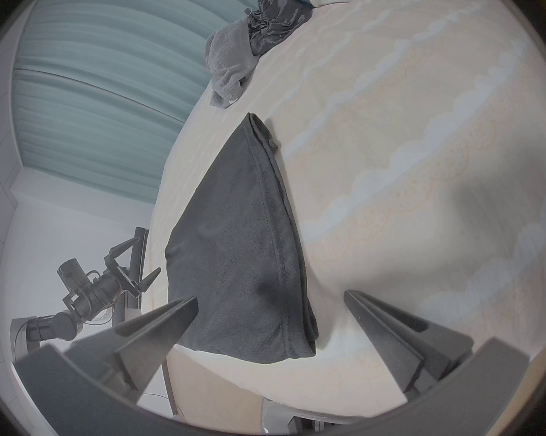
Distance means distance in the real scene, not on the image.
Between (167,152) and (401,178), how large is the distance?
82.88 inches

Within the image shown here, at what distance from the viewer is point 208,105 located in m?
0.524

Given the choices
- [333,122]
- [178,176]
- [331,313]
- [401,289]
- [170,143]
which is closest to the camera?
[401,289]

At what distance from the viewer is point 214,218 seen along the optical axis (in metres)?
0.183

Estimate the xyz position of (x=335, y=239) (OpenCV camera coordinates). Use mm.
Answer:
(39, 13, 95)

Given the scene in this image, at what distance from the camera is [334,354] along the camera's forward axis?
74 mm

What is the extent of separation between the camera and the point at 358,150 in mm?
95

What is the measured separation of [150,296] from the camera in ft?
1.814

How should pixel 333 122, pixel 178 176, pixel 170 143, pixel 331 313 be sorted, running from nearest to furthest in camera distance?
pixel 331 313, pixel 333 122, pixel 178 176, pixel 170 143

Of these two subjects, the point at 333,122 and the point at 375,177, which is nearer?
the point at 375,177

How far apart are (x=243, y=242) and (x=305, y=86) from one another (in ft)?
0.580

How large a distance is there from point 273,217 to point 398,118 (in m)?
0.112

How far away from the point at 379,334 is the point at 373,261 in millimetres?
37

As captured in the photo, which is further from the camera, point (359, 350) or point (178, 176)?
point (178, 176)

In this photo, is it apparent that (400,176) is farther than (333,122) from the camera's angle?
No

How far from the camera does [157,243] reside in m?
0.566

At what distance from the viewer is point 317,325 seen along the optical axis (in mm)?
88

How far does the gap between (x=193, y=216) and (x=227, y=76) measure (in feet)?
0.922

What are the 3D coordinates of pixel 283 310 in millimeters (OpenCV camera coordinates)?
(7, 60, 96)

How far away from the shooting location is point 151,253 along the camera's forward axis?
0.650 m

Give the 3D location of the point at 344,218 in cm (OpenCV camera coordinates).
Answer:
(4.4, 0.0, 9.4)

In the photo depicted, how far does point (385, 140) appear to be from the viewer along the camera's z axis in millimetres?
83

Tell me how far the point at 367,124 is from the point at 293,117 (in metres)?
0.080
